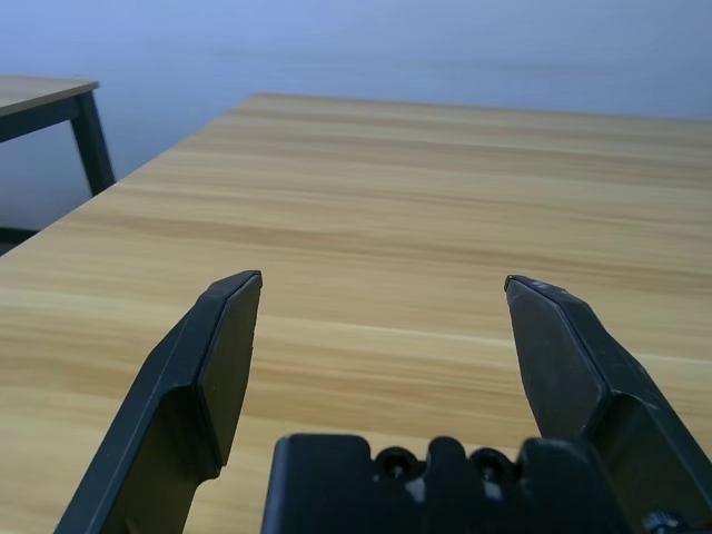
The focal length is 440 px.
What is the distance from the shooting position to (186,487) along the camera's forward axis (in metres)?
0.08

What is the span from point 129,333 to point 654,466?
0.28 m

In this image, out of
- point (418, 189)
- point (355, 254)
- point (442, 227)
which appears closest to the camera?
point (355, 254)

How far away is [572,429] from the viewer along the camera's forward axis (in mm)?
86

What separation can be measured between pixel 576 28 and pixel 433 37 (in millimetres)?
236

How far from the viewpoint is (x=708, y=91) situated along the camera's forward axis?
74.6 cm

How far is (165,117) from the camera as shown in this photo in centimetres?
97.6

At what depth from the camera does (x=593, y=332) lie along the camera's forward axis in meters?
0.09

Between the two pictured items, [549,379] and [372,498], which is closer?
[372,498]

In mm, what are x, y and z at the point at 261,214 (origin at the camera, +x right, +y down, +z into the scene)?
(-91, -53, 428)

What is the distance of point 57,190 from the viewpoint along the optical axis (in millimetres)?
1212

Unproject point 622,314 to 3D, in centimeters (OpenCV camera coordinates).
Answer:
(18.6, 3.2, 30.4)

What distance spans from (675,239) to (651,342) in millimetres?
175

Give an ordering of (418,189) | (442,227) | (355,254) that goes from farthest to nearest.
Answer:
(418,189), (442,227), (355,254)

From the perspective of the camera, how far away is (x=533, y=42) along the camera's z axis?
0.75m

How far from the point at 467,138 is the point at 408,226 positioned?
0.974 ft

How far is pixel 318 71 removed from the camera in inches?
33.17

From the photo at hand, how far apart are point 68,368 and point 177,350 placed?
0.21 meters

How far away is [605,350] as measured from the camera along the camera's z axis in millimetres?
85

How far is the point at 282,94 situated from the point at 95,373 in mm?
741

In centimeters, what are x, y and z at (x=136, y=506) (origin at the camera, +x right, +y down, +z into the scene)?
(-3.2, 3.5, 6.4)

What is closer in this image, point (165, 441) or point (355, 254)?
point (165, 441)
